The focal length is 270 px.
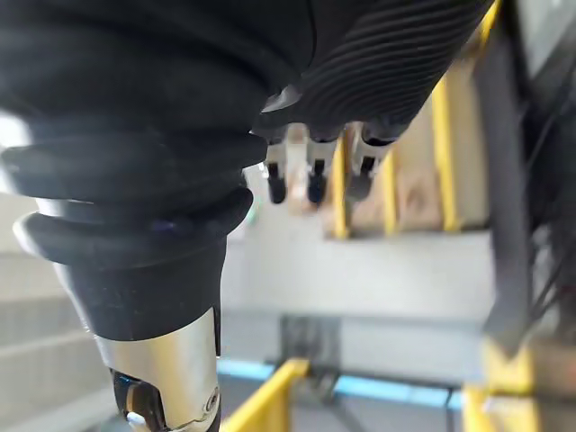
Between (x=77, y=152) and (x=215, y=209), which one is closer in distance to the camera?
(x=77, y=152)

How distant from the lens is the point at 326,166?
0.172 m

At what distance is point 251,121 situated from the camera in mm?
65

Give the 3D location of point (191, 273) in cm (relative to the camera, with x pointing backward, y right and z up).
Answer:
(-7.4, -2.5, -1.2)

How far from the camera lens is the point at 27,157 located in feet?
0.152

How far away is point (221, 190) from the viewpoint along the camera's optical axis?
71mm

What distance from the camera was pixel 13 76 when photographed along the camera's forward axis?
3.8 cm

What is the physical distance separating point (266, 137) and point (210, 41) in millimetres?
82

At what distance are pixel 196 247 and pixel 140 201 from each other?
0.056ft

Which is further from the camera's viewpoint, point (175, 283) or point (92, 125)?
point (175, 283)

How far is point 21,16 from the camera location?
0.131 ft

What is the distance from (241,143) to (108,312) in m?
0.055

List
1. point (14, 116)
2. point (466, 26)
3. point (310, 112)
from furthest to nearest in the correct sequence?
1. point (310, 112)
2. point (466, 26)
3. point (14, 116)

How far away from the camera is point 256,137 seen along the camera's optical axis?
6.9 cm

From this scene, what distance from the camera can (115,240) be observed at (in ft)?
0.189

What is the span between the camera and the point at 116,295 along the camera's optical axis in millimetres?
68

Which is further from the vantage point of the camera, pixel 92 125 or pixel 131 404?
pixel 131 404

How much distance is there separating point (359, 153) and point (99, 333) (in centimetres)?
14.7

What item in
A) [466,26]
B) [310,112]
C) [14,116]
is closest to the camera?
[14,116]

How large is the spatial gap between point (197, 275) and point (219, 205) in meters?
0.021

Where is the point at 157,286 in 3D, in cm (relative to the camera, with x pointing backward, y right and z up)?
(-7.0, -3.2, -1.5)

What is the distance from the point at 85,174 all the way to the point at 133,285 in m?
0.032

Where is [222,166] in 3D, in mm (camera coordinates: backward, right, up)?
(-60, -13, 14)
